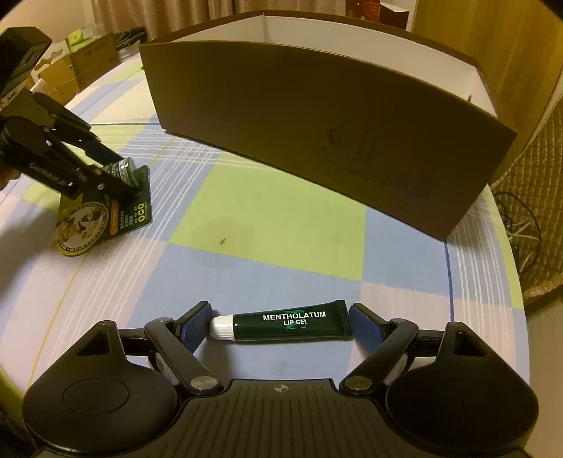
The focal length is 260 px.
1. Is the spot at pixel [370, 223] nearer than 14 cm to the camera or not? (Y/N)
N
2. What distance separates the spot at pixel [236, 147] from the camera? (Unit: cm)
The depth is 22.7 cm.
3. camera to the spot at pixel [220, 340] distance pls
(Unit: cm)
14.1 cm.
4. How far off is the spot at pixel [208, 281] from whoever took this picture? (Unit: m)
About 0.164 m from the camera.
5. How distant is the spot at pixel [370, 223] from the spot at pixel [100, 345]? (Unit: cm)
Best guess: 18.2 cm.
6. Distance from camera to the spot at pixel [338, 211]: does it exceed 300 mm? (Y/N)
N
